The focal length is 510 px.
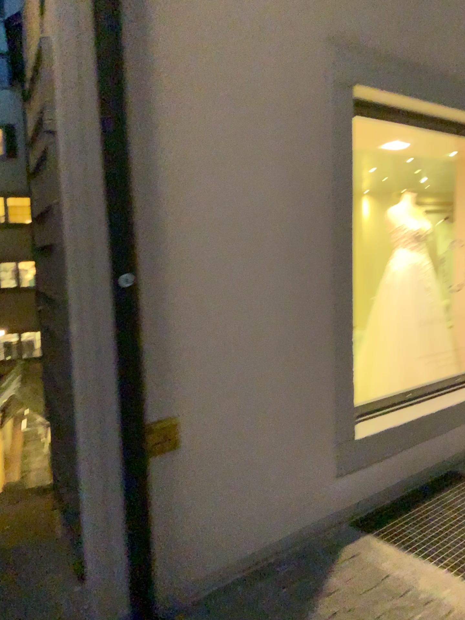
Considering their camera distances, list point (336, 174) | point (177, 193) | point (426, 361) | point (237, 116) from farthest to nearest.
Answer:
point (426, 361) > point (336, 174) > point (237, 116) > point (177, 193)

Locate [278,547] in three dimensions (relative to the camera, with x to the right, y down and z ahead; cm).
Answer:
(20, 106, 224)

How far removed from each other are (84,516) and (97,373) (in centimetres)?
51

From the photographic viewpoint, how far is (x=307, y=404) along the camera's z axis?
230 centimetres

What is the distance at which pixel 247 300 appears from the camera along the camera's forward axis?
2.06 meters

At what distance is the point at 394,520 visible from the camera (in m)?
2.50

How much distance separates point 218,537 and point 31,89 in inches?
90.4

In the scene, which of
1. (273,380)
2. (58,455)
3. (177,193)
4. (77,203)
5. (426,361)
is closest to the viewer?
(77,203)

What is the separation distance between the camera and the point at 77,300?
186cm

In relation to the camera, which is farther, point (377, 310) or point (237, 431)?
point (377, 310)

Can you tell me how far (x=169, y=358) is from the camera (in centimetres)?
187

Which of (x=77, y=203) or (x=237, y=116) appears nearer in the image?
(x=77, y=203)

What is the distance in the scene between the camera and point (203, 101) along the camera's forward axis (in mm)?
1885

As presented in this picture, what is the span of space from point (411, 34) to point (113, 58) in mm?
1727

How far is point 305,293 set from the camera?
225cm

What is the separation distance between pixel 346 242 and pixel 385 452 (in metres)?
1.12

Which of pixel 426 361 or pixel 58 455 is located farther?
pixel 426 361

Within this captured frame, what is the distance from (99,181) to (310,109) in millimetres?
1051

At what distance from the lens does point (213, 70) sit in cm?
190

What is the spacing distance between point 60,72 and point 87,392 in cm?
104

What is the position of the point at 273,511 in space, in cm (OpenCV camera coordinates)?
(18, 90, 221)

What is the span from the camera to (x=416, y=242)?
4047mm

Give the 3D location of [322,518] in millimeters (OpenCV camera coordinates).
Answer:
(425, 1008, 2406)
